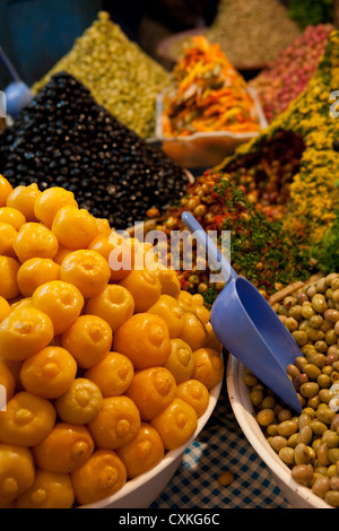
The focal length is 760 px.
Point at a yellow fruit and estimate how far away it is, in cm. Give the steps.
Position in the image: (63, 449)
Opposite edges: (36, 462), (90, 436)
Span in the image = √((90 - 36)² + (462 - 436)²) = 60 px
Real span ≈ 5.5 cm
Depth = focal length × real span / span in the image = 760 × 5.5 / 60 = 69.7 cm
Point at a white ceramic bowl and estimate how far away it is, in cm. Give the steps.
Position in the image: (261, 443)
Opposite edges: (228, 359), (304, 507)
Span in the image = √((304 - 228)² + (507 - 359)²) = 166 px
Real span ≈ 17.5 cm
Depth = focal length × real span / span in the image = 760 × 17.5 / 166 = 80.1 cm
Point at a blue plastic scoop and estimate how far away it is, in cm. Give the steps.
Position in the image: (250, 325)
Opposite edges: (187, 212), (300, 411)
Span in the image = √((300 - 187)² + (411 - 212)²) = 229 px
Real span ≈ 25.2 cm
Depth = focal length × real span / span in the image = 760 × 25.2 / 229 = 83.6 cm
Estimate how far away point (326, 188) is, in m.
1.130
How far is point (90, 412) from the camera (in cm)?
70.9
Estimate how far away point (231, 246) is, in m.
0.987
